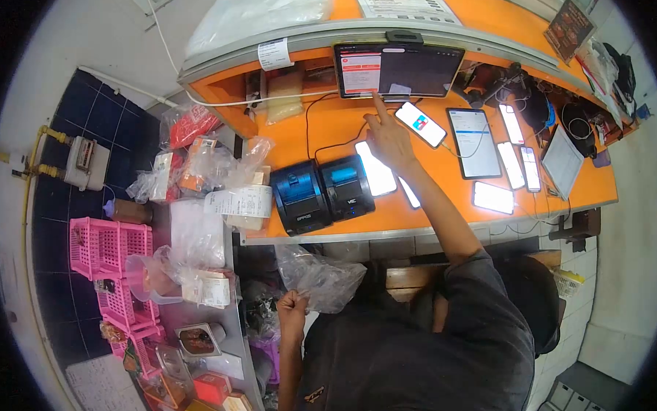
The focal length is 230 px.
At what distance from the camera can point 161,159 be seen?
2.095 ft

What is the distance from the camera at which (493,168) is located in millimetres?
573

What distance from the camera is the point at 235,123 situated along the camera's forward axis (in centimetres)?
59.2

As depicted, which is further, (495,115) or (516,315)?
(495,115)

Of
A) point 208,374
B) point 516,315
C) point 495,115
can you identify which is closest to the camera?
point 516,315

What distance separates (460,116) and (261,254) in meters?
1.16

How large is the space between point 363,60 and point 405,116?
1.060 ft

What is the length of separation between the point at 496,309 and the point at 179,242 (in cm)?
84.4

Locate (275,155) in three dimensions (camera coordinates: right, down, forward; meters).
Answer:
(-0.158, -0.148, 0.647)

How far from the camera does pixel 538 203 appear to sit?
1.737 feet

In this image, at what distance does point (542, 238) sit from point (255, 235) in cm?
209.5

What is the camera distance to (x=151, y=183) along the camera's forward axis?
620 millimetres

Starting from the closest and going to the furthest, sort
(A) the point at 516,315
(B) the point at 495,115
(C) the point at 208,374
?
(A) the point at 516,315 → (C) the point at 208,374 → (B) the point at 495,115

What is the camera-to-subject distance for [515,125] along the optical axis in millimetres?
580

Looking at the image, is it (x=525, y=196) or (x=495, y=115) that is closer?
(x=525, y=196)

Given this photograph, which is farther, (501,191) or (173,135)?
(173,135)

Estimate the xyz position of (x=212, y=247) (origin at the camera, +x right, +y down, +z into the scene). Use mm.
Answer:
(-351, 125, 607)

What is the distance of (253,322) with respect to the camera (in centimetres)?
89.5

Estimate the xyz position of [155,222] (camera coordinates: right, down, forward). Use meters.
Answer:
(-0.679, 0.066, 0.690)

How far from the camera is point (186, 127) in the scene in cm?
71.0

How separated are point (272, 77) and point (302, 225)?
0.50 m

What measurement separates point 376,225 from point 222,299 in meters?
0.60

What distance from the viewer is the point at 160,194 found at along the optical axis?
0.62 metres
